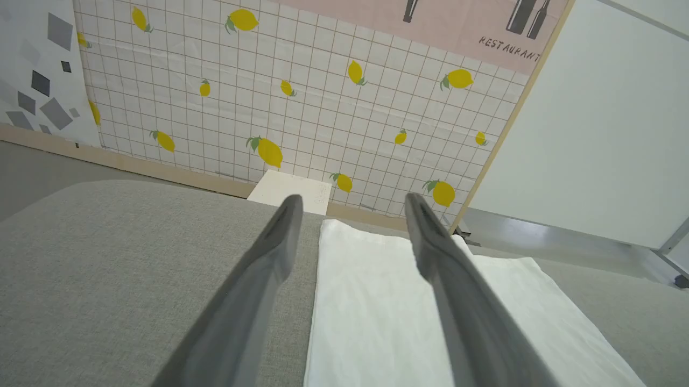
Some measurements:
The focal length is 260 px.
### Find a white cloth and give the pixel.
(377, 312)

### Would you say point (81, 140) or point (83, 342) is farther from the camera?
Point (81, 140).

